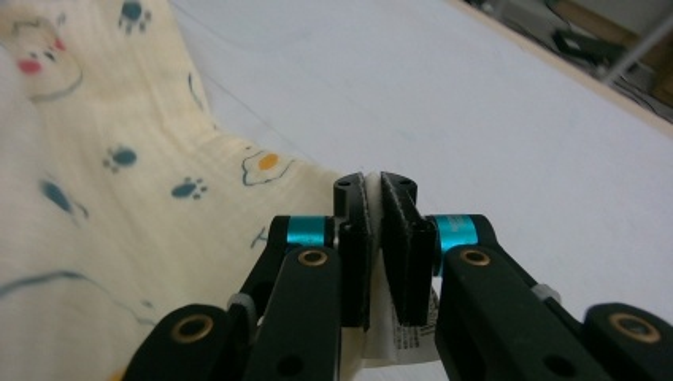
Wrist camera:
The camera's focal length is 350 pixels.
Between the spot at pixel (565, 343) and the spot at pixel (148, 205), what's the distance? Report lengths in cm. Return JSON.
Answer:
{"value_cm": 16.3}
Between the spot at pixel (69, 83) and the spot at pixel (94, 229), what's the distance? Report lengths in cm. Return JSON.
Answer:
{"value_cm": 9.1}
Between the spot at pixel (530, 273) and the spot at pixel (81, 213), what's the distance? Report lengths in cm. Return JSON.
Answer:
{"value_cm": 22.3}
How far away does the spot at pixel (530, 273) sit from the point where this was shot? Report lengths in cm. Return JSON.
Answer:
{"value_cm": 18.7}
Tell me which of the spot at pixel (81, 213) and the spot at pixel (565, 343) is more distant from the lens. Return JSON.
Answer:
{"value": "spot at pixel (81, 213)"}
